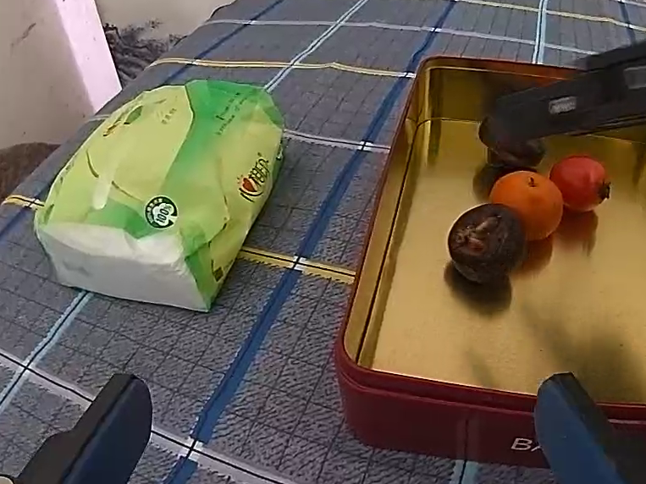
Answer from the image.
Do you think the dark brown fruit @ (485, 243) is narrow enough for the gripper fingers if they open to 7 centimeters? Yes or no? yes
Along the camera's axes, how far is it from the small red fruit @ (580, 178) to the dark brown fruit @ (485, 243) in each of left/right, up/down and forward/back? 6.1 centimeters left, then 3.4 centimeters down, then 2.7 centimeters back
Express, in the camera's frame, the shift needed to bring the dark brown fruit @ (485, 243) to the location of the orange @ (538, 200): left/right, up/down, forward/back. 3.1 centimeters right, then 2.0 centimeters up, then 1.4 centimeters forward
